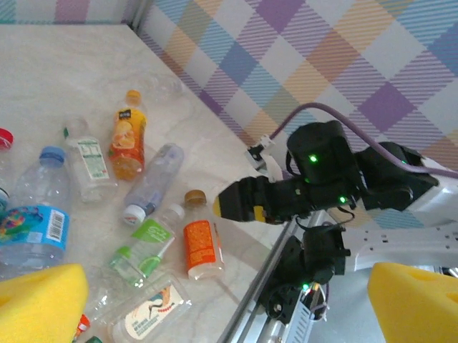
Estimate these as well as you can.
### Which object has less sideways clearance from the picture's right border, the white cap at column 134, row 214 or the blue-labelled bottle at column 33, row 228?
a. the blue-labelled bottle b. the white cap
b

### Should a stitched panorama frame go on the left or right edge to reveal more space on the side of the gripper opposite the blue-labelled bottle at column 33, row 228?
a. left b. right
b

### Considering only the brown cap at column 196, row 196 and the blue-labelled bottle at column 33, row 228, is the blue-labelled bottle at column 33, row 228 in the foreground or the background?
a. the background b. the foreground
b

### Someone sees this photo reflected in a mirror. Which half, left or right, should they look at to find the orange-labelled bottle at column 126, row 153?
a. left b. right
b

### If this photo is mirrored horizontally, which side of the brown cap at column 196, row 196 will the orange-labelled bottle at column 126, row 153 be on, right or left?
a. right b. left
a

